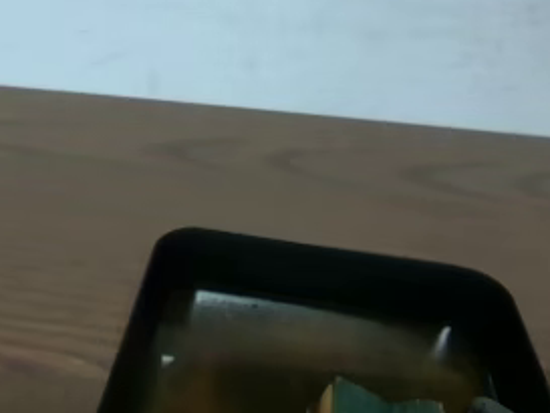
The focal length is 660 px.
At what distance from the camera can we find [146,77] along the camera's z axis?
1.924ft

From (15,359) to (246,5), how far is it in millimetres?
365

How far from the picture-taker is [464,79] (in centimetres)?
60.7

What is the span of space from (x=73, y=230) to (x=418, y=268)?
21.2 cm

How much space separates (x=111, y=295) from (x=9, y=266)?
66 millimetres

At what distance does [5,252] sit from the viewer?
37.9 centimetres

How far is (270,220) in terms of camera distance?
0.453 m

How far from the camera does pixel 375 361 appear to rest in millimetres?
346

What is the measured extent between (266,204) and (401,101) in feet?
0.692

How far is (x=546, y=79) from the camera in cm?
61.2

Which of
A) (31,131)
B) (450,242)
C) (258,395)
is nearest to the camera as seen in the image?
(258,395)

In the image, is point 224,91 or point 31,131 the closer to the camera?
point 31,131

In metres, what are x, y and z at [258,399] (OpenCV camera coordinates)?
(-0.009, 0.091, 0.311)

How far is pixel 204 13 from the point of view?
55.8cm

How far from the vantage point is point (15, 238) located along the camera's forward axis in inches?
15.45

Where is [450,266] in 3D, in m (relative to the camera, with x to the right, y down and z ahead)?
(0.090, 0.032, 0.356)

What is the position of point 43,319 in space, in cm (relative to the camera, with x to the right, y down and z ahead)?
(-12.4, 6.0, 33.8)

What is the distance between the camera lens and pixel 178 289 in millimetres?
363

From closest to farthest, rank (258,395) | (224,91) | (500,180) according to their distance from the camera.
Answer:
(258,395)
(500,180)
(224,91)

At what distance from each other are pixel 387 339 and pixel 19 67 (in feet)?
1.354

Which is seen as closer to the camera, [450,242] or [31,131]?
[450,242]

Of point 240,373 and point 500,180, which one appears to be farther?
point 500,180

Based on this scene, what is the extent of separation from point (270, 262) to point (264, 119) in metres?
0.256
